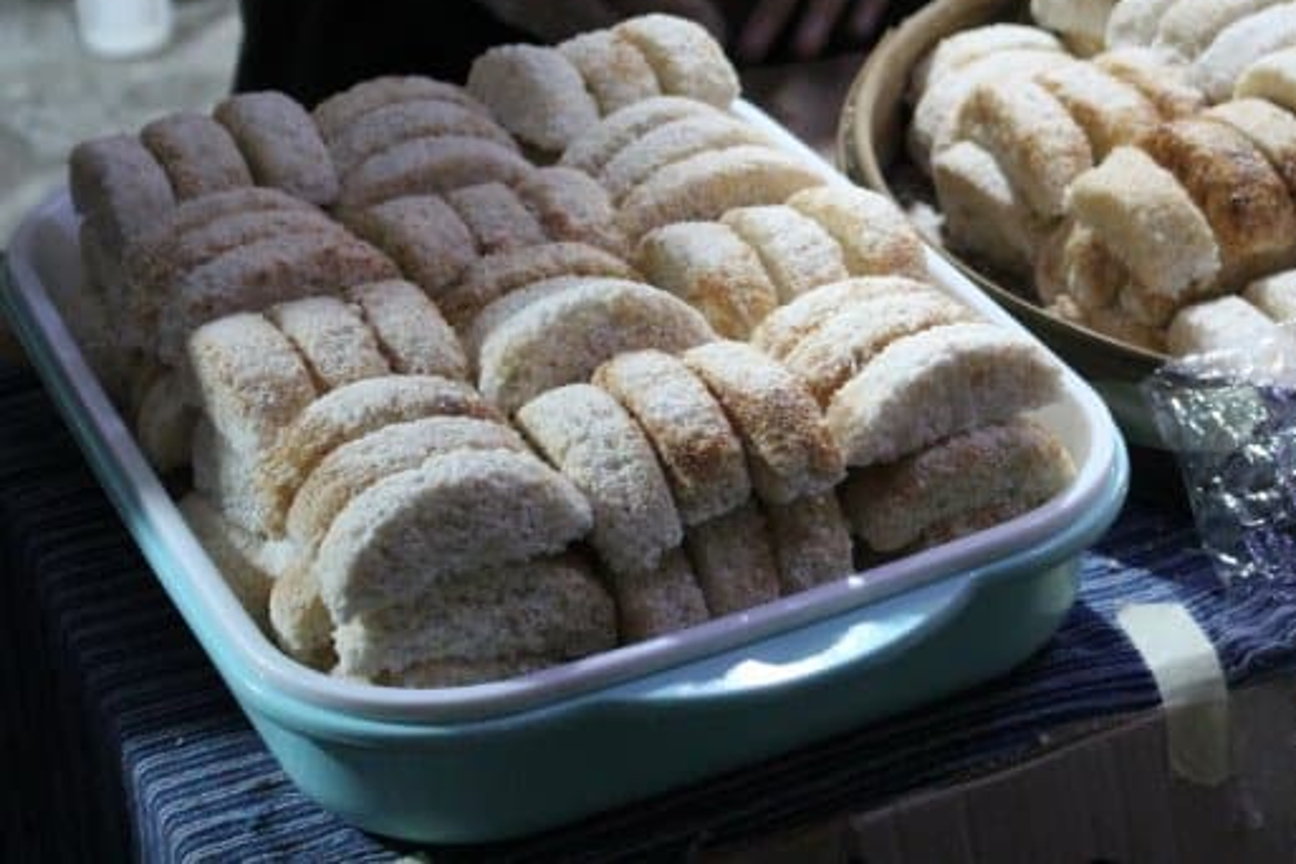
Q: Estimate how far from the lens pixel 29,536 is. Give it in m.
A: About 1.430 metres.
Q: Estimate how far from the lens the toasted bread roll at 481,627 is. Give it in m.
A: About 1.275 metres.
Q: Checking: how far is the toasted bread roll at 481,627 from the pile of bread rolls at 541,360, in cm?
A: The distance is about 11.7 centimetres.
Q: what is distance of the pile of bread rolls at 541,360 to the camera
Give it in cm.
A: Close to 134.6 centimetres.
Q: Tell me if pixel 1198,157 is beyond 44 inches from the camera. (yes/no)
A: Yes.
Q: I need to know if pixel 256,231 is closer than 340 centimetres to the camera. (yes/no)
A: Yes.
